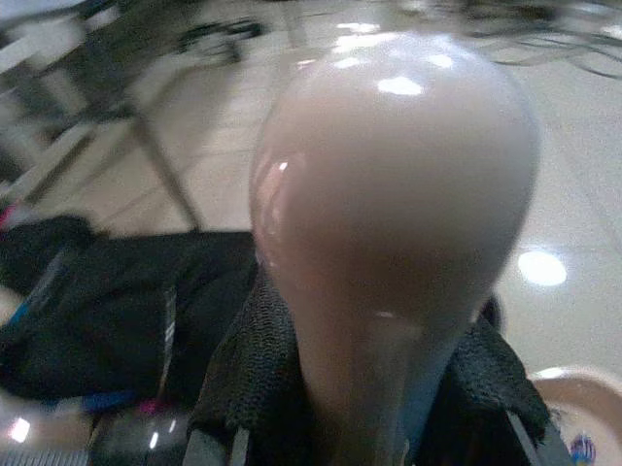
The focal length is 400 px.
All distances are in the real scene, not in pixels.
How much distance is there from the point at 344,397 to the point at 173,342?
0.57 metres

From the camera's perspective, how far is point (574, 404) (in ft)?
2.25

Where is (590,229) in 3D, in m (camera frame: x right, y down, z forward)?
(0.657, -0.015, 0.929)

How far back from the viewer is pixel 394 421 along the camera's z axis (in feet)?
0.19

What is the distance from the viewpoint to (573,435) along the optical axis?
0.66 m

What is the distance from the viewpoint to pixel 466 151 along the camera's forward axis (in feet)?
0.17

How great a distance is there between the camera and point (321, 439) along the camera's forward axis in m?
0.06

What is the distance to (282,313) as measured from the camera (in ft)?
0.21

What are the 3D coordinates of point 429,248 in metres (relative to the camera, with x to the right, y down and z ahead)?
(0.016, 0.002, 0.053)

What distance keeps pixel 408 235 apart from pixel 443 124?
0.051 ft

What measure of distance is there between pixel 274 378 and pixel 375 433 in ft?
0.06

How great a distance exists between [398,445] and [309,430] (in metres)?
0.01

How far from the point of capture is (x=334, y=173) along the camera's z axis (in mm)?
53

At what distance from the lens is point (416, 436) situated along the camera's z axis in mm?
64

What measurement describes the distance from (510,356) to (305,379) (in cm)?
3.4

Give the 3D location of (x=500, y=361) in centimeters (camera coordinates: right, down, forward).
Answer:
(2.9, 2.0, 6.2)

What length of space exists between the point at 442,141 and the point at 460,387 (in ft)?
0.12

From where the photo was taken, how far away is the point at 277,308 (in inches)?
2.50
